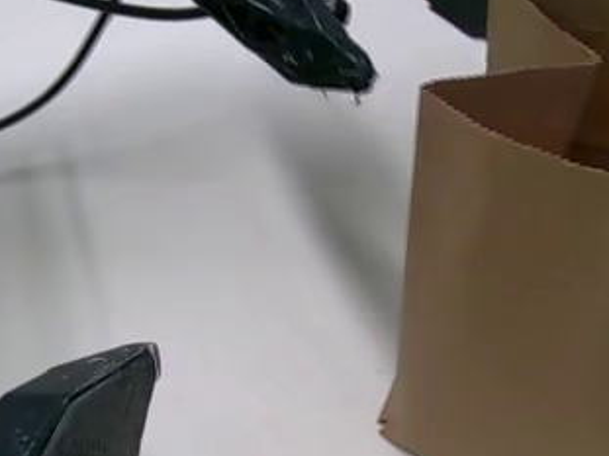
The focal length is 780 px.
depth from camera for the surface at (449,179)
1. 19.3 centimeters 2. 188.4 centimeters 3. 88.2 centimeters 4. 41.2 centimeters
1.
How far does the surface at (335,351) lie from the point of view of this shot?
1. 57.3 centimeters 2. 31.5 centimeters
2.
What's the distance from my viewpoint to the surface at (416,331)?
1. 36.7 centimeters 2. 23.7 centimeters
2.
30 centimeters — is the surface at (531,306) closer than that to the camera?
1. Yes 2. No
1.
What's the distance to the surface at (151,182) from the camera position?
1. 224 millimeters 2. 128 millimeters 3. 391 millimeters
3.
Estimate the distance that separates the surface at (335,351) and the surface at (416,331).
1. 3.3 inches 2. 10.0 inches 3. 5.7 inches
1.
